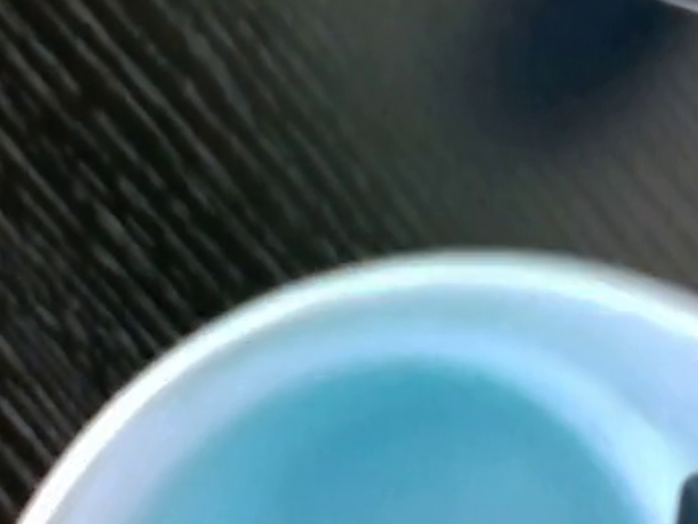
The surface at (301, 69) sits 20.5 cm from the camera.
The surface at (227, 217) sits 20.5 cm from the camera.
The surface at (247, 179) lies at roughly 20.5 cm from the camera.
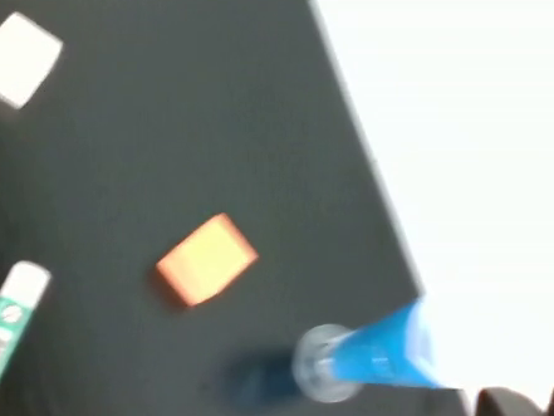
The surface at (179, 97) sits 54.6 cm from the camera.
The surface at (323, 260) sits 56.7 cm from the camera.
The surface at (377, 213) lies at roughly 60.4 cm from the camera.
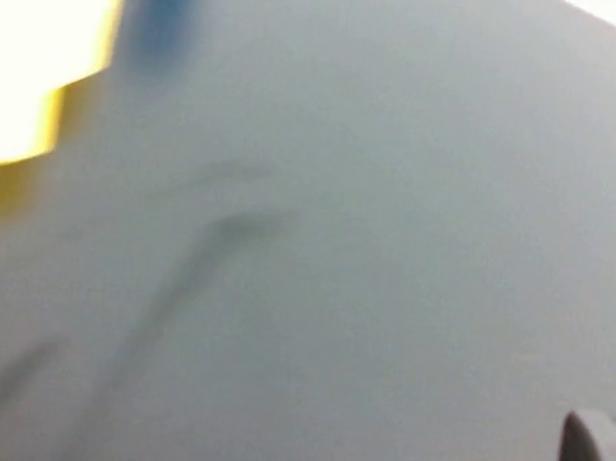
The surface at (391, 311) sits 30.5 cm from the camera.
The surface at (432, 49) sits 42.2 cm from the camera.
The surface at (486, 338) lies at roughly 31.3 cm from the camera.
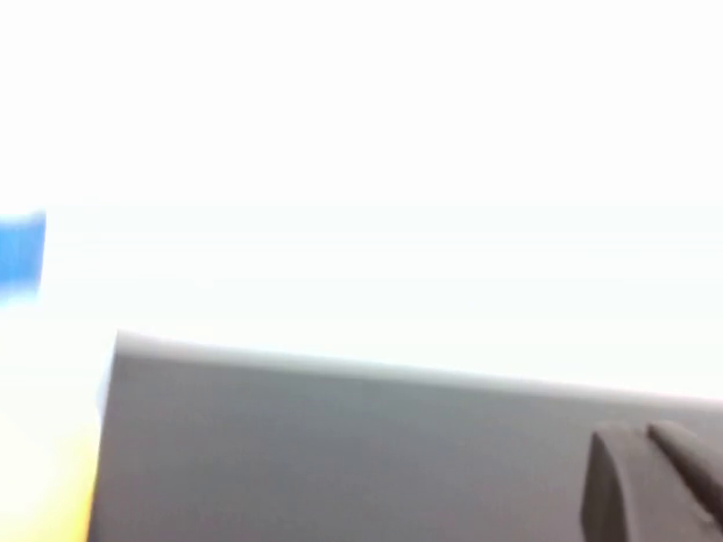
The surface at (227, 497) sits 38.5 cm from the camera.
The surface at (161, 398) sits 47.3 cm from the camera.
The surface at (349, 297) lies at roughly 55.1 cm from the camera.
